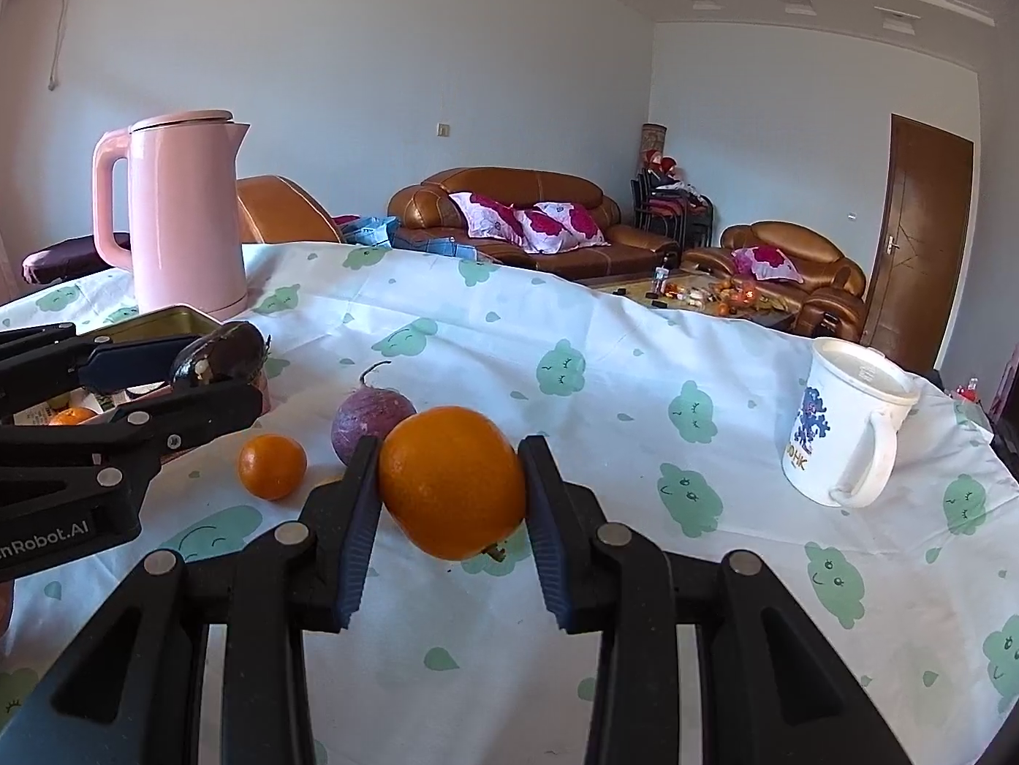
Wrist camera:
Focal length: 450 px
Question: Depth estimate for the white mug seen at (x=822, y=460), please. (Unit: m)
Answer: 0.214 m

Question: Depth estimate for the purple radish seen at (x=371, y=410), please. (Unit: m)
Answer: 0.237 m

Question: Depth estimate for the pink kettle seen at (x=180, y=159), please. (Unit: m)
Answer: 0.370 m

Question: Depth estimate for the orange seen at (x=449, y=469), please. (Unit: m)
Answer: 0.101 m

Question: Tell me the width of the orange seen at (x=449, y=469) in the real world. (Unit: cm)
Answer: 3.4 cm

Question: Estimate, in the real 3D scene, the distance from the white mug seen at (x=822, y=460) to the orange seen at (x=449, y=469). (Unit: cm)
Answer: 28.1 cm

